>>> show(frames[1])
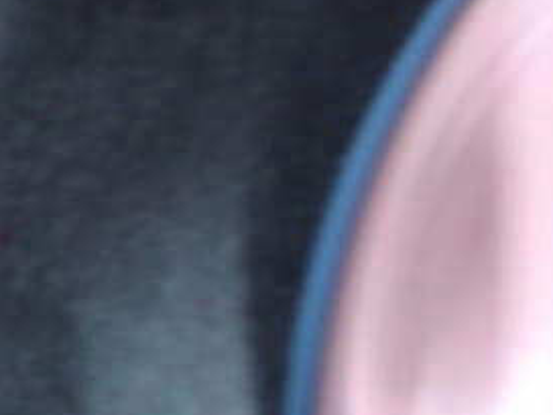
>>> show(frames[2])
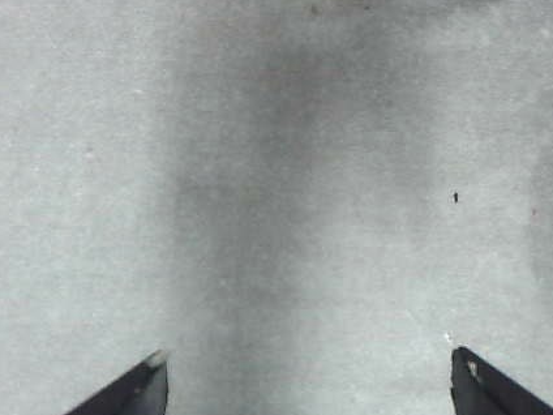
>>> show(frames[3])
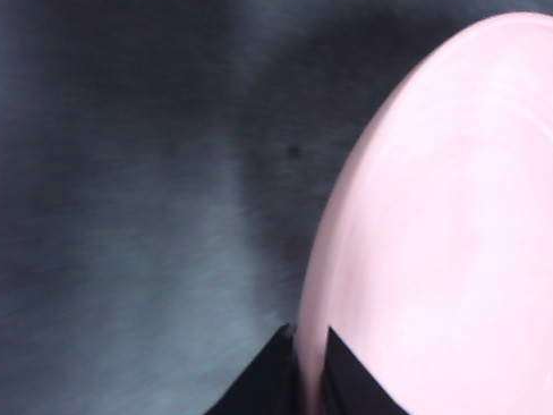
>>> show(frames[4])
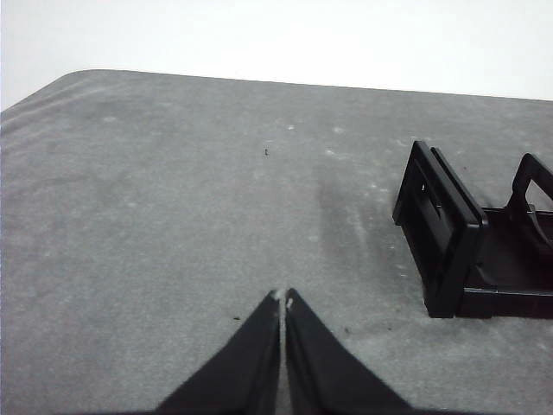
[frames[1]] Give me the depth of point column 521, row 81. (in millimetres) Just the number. 151
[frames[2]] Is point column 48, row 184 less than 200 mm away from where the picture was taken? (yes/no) No
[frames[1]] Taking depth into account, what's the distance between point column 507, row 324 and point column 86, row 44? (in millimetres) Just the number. 81
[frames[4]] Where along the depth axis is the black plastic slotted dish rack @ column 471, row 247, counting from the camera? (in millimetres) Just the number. 238
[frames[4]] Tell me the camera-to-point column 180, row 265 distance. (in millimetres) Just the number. 301
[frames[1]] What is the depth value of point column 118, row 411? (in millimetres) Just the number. 140
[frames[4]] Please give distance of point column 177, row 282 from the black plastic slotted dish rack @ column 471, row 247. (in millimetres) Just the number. 199
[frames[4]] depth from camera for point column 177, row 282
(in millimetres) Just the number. 287
